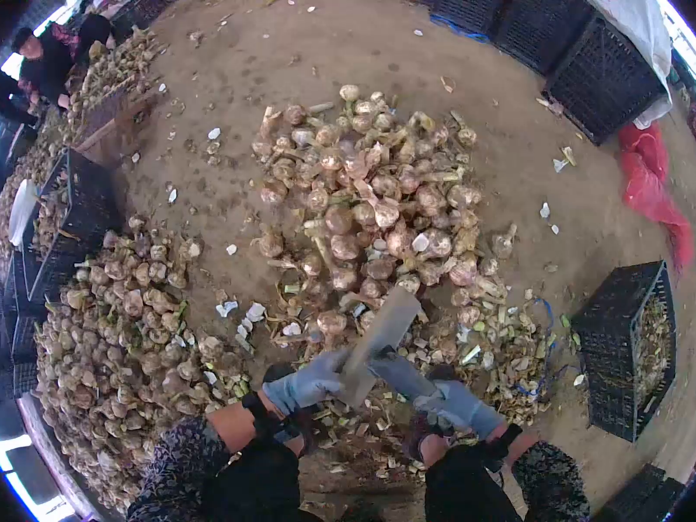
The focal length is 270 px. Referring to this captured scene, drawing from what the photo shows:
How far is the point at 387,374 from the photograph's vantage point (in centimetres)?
37.9

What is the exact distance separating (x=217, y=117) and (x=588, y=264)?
1.193 m

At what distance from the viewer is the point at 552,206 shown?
1.930ft

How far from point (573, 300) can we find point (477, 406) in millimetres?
482

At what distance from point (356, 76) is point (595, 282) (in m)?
0.942

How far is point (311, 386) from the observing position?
33.2 cm

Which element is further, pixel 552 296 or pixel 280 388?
pixel 552 296

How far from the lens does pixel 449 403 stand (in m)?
0.366

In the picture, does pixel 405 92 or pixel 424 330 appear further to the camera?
pixel 405 92

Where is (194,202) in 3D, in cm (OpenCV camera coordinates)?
(-40.4, -15.1, 61.2)

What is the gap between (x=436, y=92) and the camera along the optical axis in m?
0.623

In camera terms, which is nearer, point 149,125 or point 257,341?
point 257,341

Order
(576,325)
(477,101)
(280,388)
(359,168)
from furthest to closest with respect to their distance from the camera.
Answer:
(477,101), (576,325), (359,168), (280,388)

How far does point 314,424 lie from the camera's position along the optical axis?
0.534 metres

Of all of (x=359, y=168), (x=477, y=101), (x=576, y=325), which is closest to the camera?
(x=359, y=168)

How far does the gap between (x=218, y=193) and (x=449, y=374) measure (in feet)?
2.254

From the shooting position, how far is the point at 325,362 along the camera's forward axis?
1.191ft

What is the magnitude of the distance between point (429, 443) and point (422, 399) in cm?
15.8

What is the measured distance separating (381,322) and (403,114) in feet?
1.735

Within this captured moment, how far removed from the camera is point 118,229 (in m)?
0.624

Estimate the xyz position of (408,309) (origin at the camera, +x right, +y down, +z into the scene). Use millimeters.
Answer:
(94, 76, 408)

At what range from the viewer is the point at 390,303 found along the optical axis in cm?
40.4

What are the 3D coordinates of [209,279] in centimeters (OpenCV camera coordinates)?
(-33.3, 4.5, 58.7)
